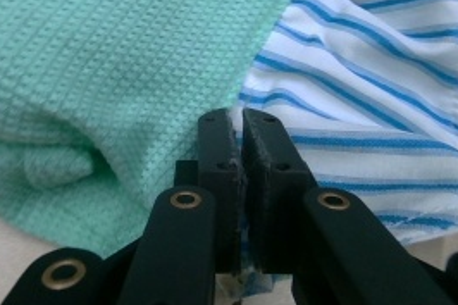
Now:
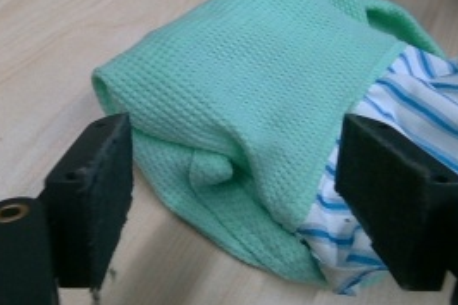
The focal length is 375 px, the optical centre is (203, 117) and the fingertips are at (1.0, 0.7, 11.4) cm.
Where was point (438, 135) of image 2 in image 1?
[378, 59]
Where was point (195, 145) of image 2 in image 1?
[20, 141]
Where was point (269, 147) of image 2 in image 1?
[132, 126]
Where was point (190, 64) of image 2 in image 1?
out of view
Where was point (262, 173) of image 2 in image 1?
[126, 166]
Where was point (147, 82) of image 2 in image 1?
out of view
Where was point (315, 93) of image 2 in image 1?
[208, 31]
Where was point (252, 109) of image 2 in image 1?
[106, 69]
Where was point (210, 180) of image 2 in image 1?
[61, 179]
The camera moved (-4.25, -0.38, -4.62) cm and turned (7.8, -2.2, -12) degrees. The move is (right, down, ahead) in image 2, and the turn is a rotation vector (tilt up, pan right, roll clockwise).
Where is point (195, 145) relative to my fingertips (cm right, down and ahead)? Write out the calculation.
Same point in image 1: (20, 141)
Lens distortion: small
Corrected for the turn = (20, 141) rotated by (-7.8, 2.2, 12) degrees = (29, 155)
Parallax in x = 29 − 195 = -166 px
Pixels from centre = 29 − 203 = -174 px
Depth = (focal length × move right − pixels from centre × move ahead) / parallax = (375 × (-4.25) − (-174) × (-4.62)) / (-166) = (-1593.75 − 803.88) / (-166) = -2397.63 / (-166) = 14.4 cm
Right of the camera = (x − centre x) × depth / focal length = (195 − 203) × 14.4 / 375 = -0.3 cm
Down from the camera = (y − centre y) × depth / focal length = (145 − 117) × 14.4 / 375 = 1.1 cm
Offset = (right, down, depth) − fingertips = (-0.3, 1.1, 14.4) − (1.0, 0.7, 11.4) = (-1.3, 0.4, 3.0) cm
Between the fingers? no
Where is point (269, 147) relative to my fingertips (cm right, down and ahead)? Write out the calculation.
Same point in image 1: (132, 126)
Lens distortion: small
Corrected for the turn = (132, 126) rotated by (-7.8, 2.2, 12) degrees = (140, 163)
Parallax in x = 140 − 269 = -129 px
Pixels from centre = 140 − 203 = -63 px
Depth = (focal length × move right − pixels from centre × move ahead) / parallax = (375 × (-4.25) − (-63) × (-4.62)) / (-129) = (-1593.75 − 291.06) / (-129) = -1884.81 / (-129) = 14.6 cm
Right of the camera = (x − centre x) × depth / focal length = (269 − 203) × 14.6 / 375 = 2.6 cm
Down from the camera = (y − centre y) × depth / focal length = (147 − 117) × 14.6 / 375 = 1.2 cm
Offset = (right, down, depth) − fingertips = (2.6, 1.2, 14.6) − (1.0, 0.7, 11.4) = (1.6, 0.5, 3.2) cm
Between the fingers? no
